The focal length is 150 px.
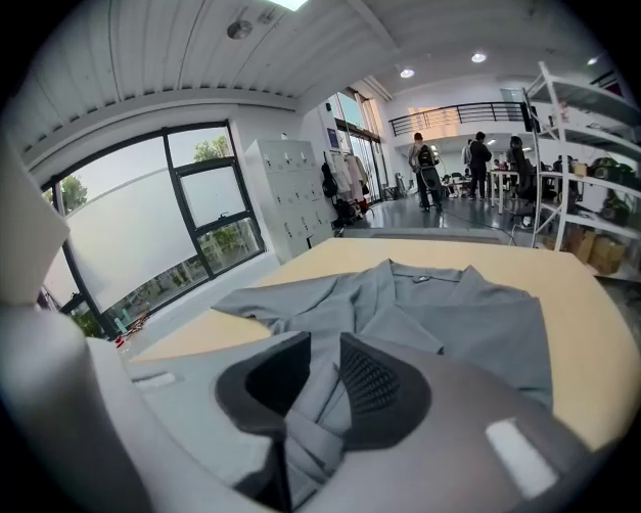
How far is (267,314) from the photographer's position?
1.023 ft

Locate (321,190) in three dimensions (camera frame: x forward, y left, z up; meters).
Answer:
(2.287, -0.014, 1.025)

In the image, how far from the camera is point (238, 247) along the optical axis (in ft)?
7.39

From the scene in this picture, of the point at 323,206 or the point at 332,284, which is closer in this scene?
the point at 332,284

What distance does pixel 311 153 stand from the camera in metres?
2.07

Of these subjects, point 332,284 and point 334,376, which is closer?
point 334,376

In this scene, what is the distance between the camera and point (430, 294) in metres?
0.25

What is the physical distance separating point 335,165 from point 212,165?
2.10 m

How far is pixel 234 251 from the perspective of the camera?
220.6 cm

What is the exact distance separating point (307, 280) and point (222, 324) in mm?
257

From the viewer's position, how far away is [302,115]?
236.8cm

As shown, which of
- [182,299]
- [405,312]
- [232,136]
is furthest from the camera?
[232,136]

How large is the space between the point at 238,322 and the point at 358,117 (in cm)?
649.1

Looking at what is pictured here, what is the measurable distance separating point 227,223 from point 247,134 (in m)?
1.33

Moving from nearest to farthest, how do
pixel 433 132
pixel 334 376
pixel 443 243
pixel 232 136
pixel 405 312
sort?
pixel 334 376
pixel 405 312
pixel 443 243
pixel 232 136
pixel 433 132

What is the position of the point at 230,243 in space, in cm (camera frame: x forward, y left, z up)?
(214.4, 135.9, 19.5)

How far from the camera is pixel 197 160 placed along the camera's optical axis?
1.60 m

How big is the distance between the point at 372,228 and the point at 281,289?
2.45 meters

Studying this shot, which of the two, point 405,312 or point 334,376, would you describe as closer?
point 334,376

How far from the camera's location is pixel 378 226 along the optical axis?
8.509 feet

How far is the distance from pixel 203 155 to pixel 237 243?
54.96 inches

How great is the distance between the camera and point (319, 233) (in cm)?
232.2

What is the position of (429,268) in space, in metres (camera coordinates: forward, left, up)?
(0.329, -0.268, -0.028)
